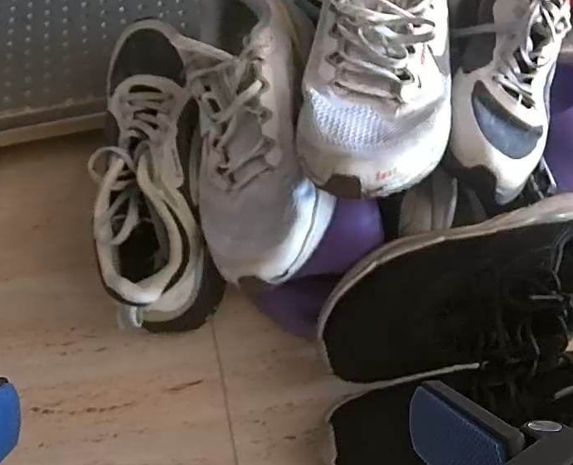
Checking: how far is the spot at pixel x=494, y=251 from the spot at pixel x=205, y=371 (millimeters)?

Approximately 217 mm

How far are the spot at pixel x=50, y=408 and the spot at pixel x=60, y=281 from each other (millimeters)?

Approximately 104 mm

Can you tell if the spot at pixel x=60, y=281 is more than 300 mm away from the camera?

Yep

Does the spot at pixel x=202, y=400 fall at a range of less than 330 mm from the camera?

Nope

